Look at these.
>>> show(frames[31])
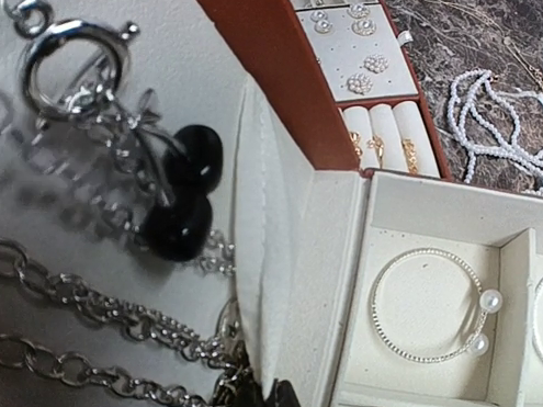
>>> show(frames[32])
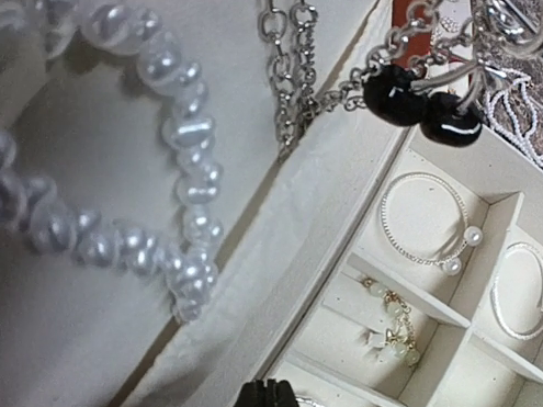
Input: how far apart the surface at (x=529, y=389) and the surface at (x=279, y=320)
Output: about 17.7 cm
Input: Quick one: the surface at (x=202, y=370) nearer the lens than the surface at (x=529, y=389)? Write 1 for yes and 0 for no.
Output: 1
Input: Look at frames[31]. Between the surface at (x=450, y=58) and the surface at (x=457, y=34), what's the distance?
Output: about 3.2 cm
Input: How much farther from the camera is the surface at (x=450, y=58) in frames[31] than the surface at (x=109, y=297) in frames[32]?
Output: 17.6 cm
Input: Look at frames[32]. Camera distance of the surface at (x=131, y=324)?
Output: about 7.2 cm
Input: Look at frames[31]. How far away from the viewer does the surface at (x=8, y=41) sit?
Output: about 3.9 cm
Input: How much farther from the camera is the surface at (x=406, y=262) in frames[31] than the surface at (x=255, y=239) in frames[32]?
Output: 7.2 cm
